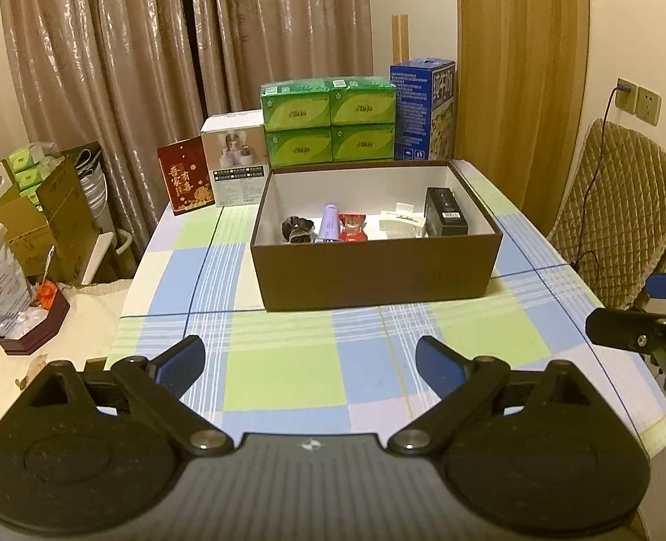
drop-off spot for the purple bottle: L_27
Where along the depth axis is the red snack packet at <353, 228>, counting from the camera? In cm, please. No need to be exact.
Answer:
61
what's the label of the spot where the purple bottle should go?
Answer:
the purple bottle should go to L_27.
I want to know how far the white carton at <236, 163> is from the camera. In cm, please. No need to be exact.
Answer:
67
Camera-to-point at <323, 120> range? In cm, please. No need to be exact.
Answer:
63
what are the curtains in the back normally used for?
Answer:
they're normally used to cover a window and block light or give privacy.
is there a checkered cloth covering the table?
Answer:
yes, the table has a checkered cloth on it.
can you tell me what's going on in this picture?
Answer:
a robot gripper is facing a table with a plaid cloth, where an open brown box holds a few small items and some green packs and other boxes stand behind it.
